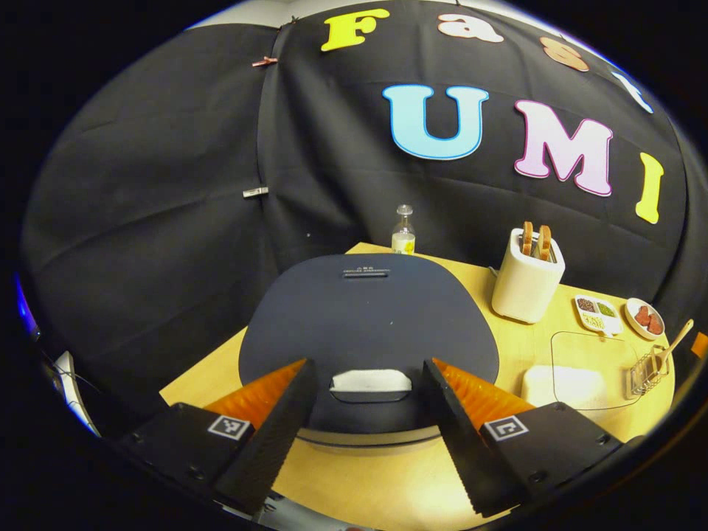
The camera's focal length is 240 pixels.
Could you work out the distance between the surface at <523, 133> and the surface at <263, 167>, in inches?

37.8 inches.

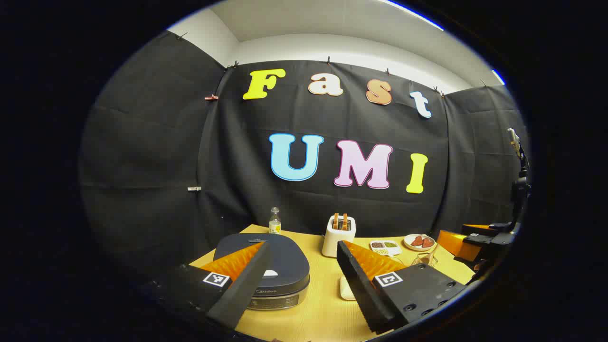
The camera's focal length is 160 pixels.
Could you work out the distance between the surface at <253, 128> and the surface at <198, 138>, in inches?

17.3 inches.

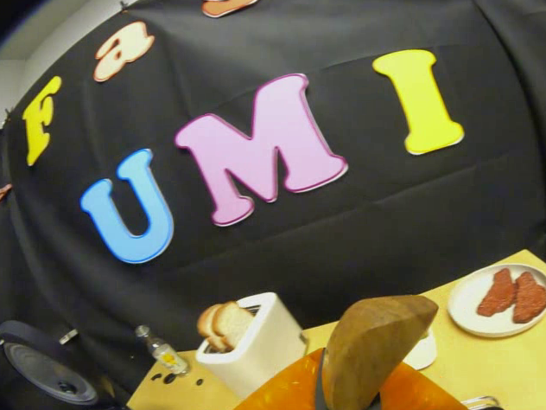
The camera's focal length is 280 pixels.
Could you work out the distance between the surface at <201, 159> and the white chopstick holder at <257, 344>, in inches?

19.4 inches.

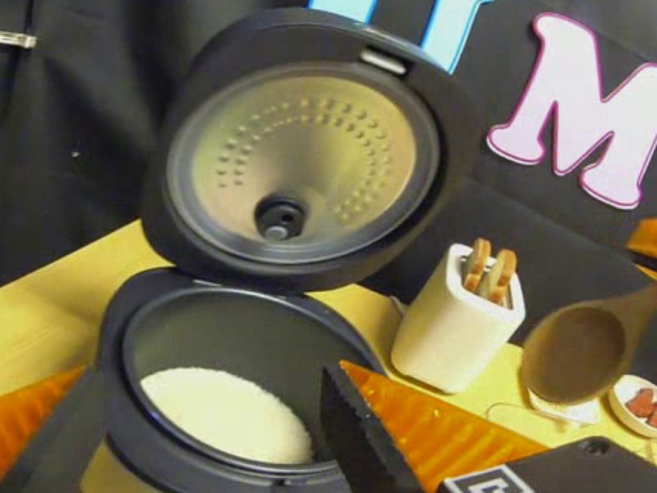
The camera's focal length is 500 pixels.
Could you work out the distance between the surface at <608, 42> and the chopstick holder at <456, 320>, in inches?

24.6 inches.

